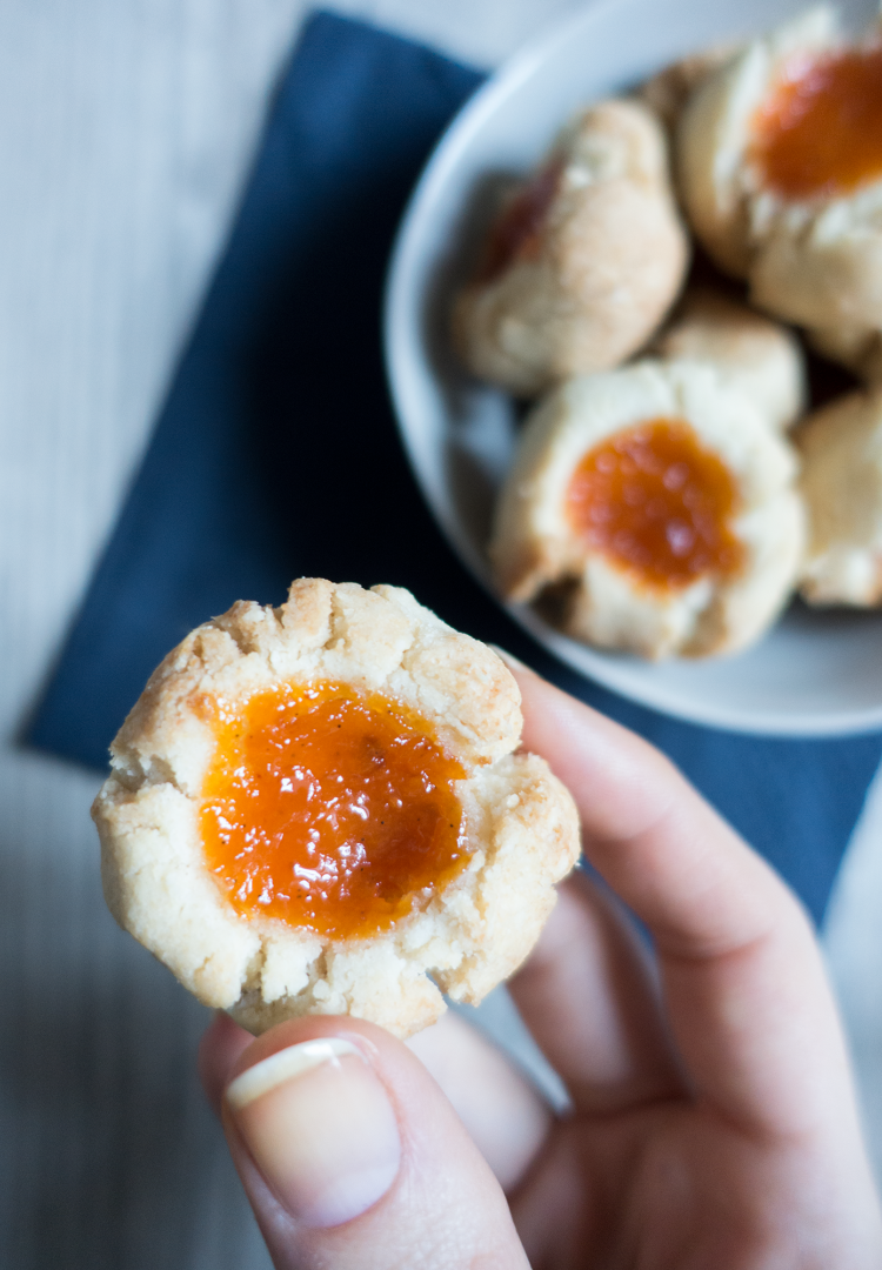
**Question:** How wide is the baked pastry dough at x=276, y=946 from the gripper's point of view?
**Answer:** 4.0 cm.

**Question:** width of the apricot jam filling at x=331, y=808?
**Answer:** 2.3 cm.

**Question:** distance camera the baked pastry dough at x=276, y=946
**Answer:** 11.4 cm.

